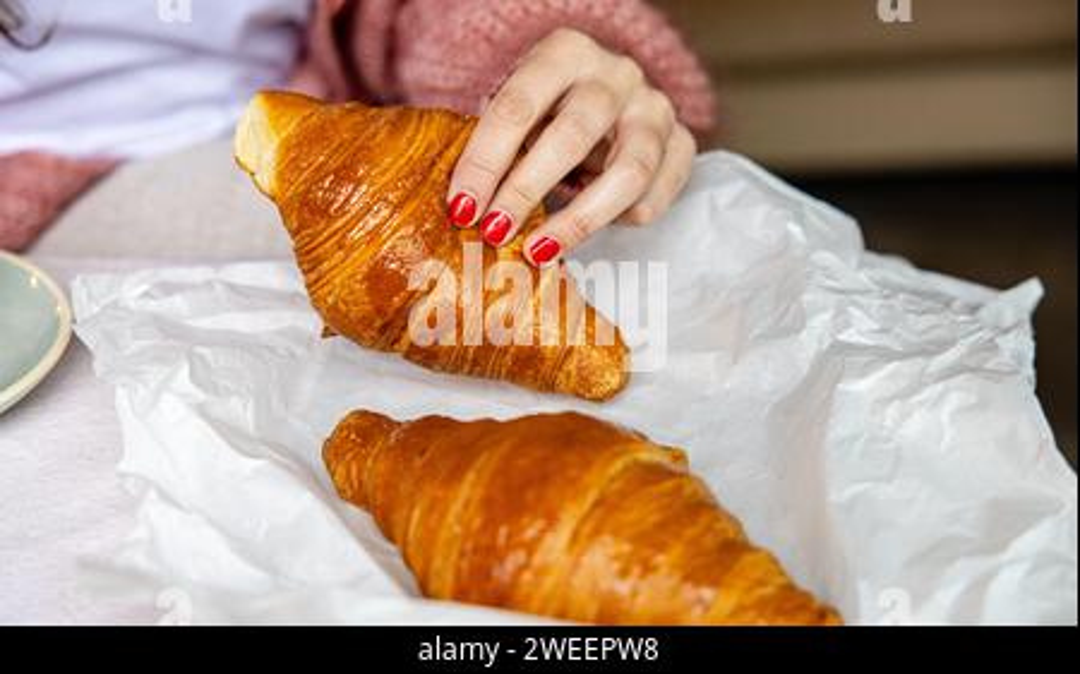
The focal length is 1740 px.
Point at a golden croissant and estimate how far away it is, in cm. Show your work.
Position in the image: (560, 521)
Edge pixels: (325, 454), (838, 617)
Size in pixels = sqrt((838 - 325)**2 + (617 - 454)**2) = 538 px
Real size ~ 16.0 cm
Distance = focal length * real size / size in pixels = 1740 * 16.0 / 538 = 51.7 cm
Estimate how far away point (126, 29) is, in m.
0.760
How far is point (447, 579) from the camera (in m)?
0.518
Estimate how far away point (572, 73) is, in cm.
65.1
